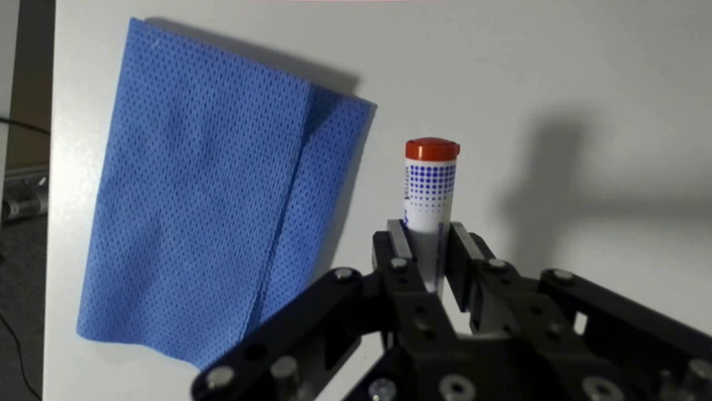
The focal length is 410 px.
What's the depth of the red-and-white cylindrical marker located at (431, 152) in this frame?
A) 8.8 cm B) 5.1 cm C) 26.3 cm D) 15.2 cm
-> D)
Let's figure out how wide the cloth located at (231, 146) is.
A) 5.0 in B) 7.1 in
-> A)
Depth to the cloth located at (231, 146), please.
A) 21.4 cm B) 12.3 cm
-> A)
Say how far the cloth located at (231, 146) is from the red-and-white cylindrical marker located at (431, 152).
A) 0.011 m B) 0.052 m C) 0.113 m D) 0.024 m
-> C)
